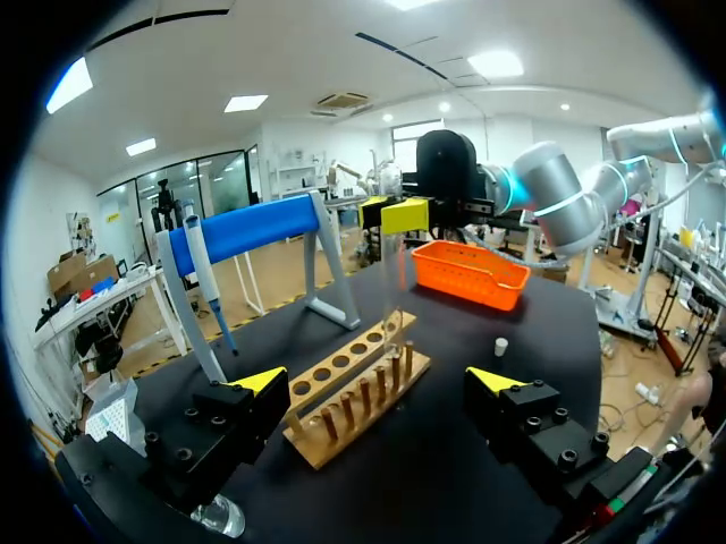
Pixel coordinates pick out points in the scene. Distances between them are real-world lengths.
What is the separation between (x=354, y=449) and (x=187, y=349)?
6.850 ft

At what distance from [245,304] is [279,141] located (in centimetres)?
355.9

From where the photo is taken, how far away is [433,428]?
0.867ft

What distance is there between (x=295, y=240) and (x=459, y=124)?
4488mm

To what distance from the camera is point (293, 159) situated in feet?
13.913

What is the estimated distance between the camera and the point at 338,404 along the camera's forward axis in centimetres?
29.7

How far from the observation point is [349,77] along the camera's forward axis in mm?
2404

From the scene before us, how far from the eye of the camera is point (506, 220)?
2.656 meters

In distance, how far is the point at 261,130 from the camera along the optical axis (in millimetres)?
3669

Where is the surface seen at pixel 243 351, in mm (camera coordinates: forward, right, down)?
(421, -266, 137)

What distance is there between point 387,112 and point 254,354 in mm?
5380

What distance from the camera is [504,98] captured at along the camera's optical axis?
2.693 meters

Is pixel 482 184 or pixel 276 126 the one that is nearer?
pixel 482 184

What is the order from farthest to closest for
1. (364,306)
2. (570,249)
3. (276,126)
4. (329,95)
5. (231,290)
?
(276,126) > (329,95) > (231,290) > (364,306) > (570,249)

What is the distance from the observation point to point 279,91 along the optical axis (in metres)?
2.427

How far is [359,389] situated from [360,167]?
607.1cm

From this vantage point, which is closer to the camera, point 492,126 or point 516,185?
point 516,185

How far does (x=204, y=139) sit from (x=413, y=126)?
16.466ft

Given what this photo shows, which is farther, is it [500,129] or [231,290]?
[500,129]

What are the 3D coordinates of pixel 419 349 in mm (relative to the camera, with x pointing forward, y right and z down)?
(412, 77, 116)

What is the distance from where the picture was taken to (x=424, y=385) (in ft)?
1.100

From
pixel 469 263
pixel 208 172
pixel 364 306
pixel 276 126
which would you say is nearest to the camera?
pixel 364 306

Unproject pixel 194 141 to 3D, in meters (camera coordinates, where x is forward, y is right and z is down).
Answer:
(3.228, -3.717, -2.945)
